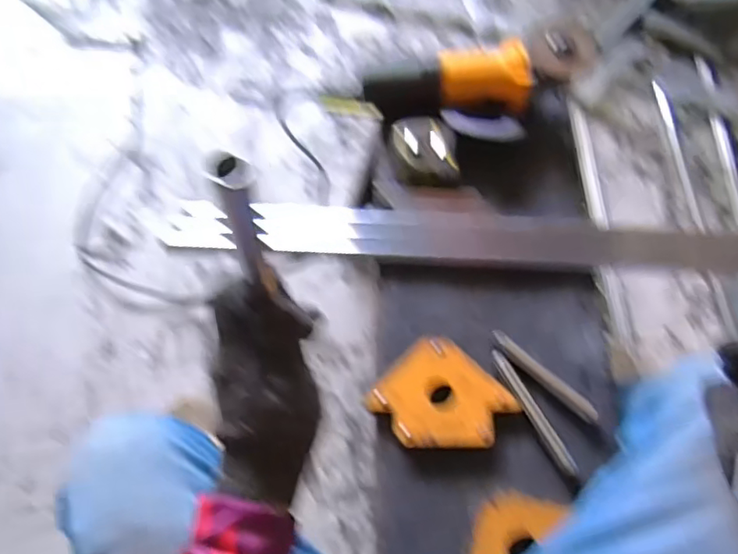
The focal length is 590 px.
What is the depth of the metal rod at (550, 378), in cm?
60.3
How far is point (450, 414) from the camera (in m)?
0.580
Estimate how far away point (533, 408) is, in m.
0.589
